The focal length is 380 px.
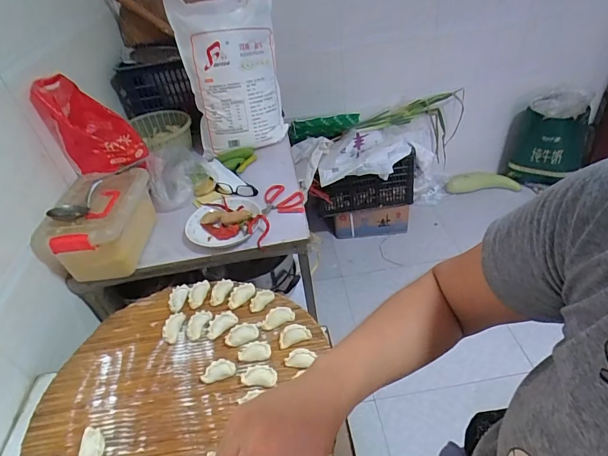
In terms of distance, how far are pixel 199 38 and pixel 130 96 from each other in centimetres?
45.5

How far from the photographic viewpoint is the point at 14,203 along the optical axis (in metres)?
0.832

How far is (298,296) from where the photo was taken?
4.130 feet

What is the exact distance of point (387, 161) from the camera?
1568mm

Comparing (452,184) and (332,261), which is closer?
(332,261)

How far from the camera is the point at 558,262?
26.3 centimetres

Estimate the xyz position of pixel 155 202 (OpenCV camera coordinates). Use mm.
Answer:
(-417, -72, 1059)

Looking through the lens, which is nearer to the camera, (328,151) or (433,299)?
(433,299)

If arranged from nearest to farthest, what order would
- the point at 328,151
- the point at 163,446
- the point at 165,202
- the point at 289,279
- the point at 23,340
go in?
the point at 163,446
the point at 23,340
the point at 165,202
the point at 289,279
the point at 328,151

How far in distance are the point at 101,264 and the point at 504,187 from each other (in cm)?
207.6

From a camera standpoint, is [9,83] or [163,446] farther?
[9,83]

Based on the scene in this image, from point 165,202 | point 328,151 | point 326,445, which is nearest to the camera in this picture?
point 326,445

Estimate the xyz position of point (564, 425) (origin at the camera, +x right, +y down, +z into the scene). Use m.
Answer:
(0.156, 0.118, 0.226)

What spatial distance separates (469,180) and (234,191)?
1.552m

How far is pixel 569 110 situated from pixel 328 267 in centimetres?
159.4

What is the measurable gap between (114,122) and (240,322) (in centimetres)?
81.4

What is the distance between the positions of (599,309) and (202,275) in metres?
0.999

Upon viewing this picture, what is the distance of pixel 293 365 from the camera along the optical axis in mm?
599

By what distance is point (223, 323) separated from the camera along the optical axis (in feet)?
2.189

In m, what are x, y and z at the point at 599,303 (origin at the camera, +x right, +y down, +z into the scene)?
(0.179, 0.046, 0.226)

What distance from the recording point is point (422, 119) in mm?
1822

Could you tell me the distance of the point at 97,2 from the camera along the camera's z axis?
140.1 cm

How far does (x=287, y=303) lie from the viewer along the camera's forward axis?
708 millimetres
